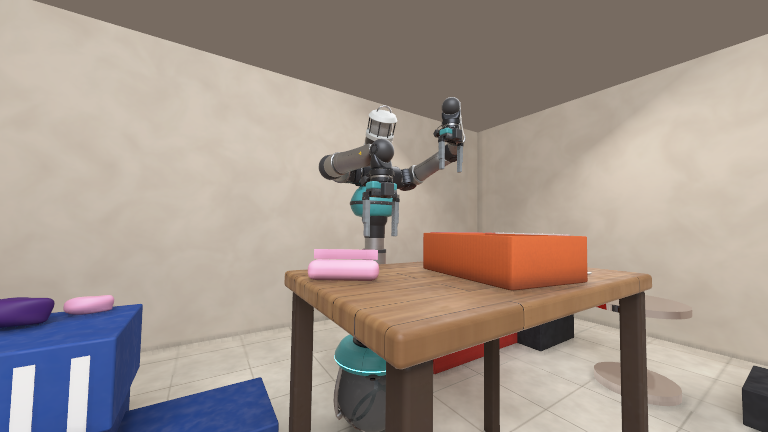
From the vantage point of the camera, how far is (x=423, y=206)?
11.784 feet

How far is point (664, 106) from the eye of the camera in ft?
8.171

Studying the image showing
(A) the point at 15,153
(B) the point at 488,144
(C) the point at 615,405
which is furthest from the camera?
(B) the point at 488,144

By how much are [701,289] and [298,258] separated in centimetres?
343.8

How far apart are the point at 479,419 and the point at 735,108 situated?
2.992 m

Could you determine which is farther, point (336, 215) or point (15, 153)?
point (336, 215)

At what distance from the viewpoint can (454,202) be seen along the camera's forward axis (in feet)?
12.797

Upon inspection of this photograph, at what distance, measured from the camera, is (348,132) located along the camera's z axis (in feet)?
9.986

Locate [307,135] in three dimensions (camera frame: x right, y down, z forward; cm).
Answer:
(-76.5, -80.5, 279.6)

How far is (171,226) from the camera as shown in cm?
218.8

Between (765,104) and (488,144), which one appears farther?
(488,144)

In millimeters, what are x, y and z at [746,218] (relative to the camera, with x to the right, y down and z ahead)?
(2712, 19, 2092)

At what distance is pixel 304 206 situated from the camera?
2759 millimetres

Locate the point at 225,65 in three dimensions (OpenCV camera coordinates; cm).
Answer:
(-137.3, -130.3, 242.2)

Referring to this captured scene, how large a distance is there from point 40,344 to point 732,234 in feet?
12.657

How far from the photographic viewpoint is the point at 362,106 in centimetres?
314.8

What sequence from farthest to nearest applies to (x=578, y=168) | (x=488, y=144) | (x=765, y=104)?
(x=488, y=144)
(x=578, y=168)
(x=765, y=104)

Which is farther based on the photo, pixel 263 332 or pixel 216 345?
pixel 263 332

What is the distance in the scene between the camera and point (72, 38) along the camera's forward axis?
1924mm

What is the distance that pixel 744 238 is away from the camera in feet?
6.879

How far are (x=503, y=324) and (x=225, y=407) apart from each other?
1.204 metres

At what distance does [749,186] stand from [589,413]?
85.45 inches

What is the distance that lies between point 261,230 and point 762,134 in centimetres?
397.9
